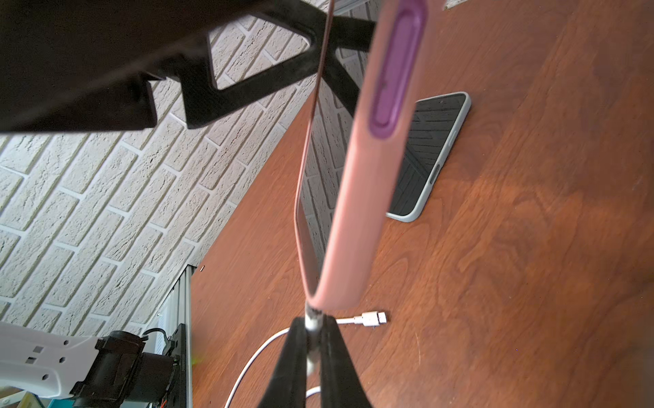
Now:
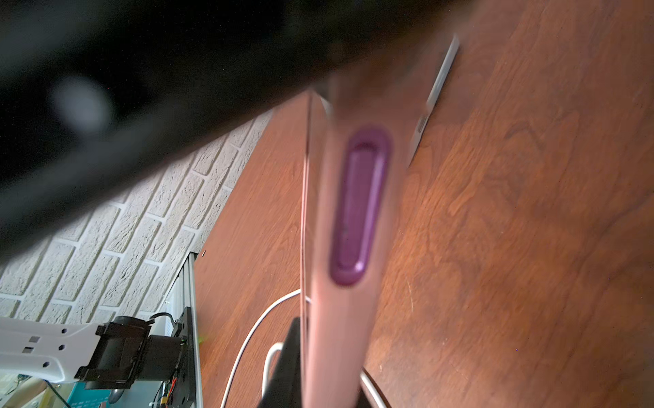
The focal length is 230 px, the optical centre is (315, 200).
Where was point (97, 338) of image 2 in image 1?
[96, 352]
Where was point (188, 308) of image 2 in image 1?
[182, 325]
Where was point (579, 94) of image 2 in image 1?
[583, 174]
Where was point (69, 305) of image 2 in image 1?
[60, 311]
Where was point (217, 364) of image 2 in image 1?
[211, 391]
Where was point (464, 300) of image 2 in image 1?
[472, 361]
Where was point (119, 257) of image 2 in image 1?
[116, 265]
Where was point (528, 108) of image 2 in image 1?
[536, 179]
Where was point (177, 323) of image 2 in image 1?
[170, 340]
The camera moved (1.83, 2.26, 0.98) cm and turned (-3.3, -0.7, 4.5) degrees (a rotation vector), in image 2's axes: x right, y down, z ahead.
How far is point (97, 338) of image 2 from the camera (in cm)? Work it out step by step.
Same point in image 1: (96, 352)
Lens distortion: small, but non-square pixels can throw off triangulation
Estimated depth ≈ 34.3 cm
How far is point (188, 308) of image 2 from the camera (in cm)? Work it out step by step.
Same point in image 1: (182, 325)
Lens distortion: small, but non-square pixels can throw off triangulation
Estimated depth ≈ 50.0 cm
